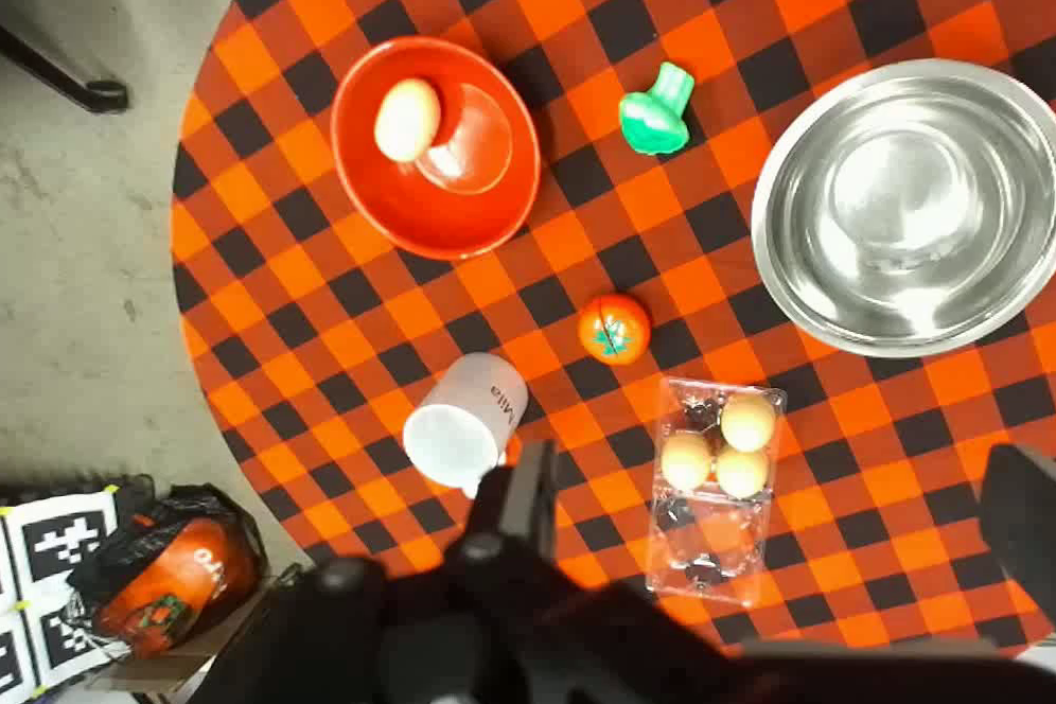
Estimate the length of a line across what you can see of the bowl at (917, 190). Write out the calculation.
True size ≈ 19.4 cm
Opposite edges: (915, 60), (915, 355)
Apparent size = 355 - 60 = 295 px
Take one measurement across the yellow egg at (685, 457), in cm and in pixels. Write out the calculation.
True size ≈ 4.9 cm
Opposite edges: (685, 432), (685, 490)
Apparent size = 490 - 432 = 58 px
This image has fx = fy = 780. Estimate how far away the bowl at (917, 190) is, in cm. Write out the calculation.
Distance = focal length · true size / apparent size = 780 · 19.4 / 295 = 51.3 cm
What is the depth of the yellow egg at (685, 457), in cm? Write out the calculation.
Distance = focal length · true size / apparent size = 780 · 4.9 / 58 = 65.9 cm
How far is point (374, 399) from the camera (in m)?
0.757
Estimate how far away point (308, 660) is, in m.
0.092
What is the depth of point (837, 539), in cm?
72.3
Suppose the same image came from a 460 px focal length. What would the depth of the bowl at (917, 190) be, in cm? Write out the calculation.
Distance = focal length · true size / apparent size = 460 · 19.4 / 295 = 30.3 cm
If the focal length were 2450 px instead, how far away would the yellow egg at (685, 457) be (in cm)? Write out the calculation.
Distance = focal length · true size / apparent size = 2450 · 4.9 / 58 = 207.0 cm
